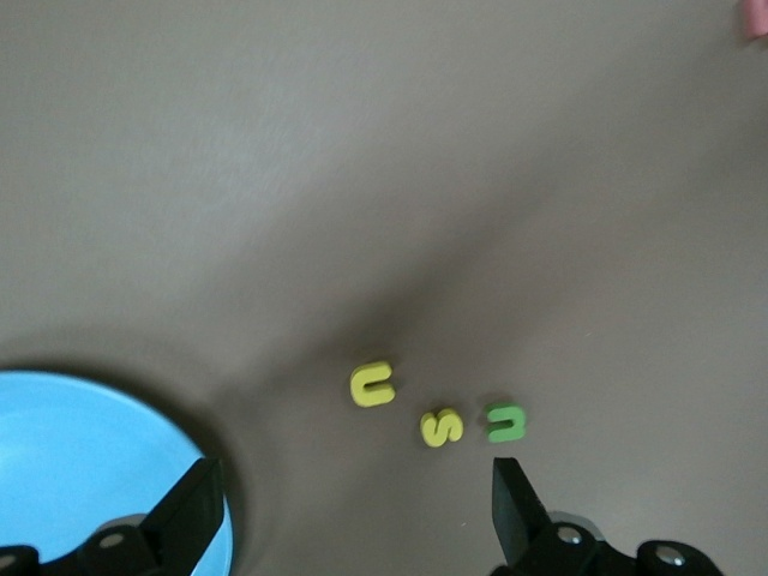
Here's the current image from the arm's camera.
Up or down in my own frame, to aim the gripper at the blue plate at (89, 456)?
Move down.
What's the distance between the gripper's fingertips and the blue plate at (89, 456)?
The fingertips are 0.179m from the blue plate.
